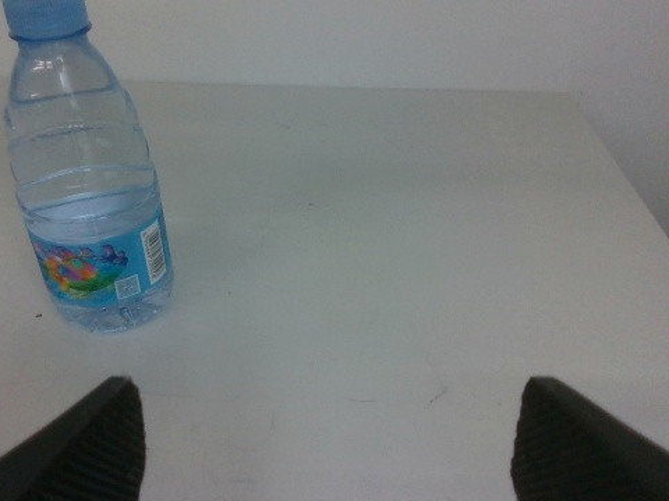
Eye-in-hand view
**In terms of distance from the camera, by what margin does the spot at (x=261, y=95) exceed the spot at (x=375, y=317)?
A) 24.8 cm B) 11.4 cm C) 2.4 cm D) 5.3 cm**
A

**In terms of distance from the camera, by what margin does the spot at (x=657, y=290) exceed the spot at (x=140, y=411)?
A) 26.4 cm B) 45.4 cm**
A

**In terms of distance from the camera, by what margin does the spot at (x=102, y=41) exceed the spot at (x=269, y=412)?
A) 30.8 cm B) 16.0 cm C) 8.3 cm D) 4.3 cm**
A

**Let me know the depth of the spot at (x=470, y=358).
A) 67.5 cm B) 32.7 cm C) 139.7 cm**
B

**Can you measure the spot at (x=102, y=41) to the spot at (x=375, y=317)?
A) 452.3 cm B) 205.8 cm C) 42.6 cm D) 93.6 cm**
C

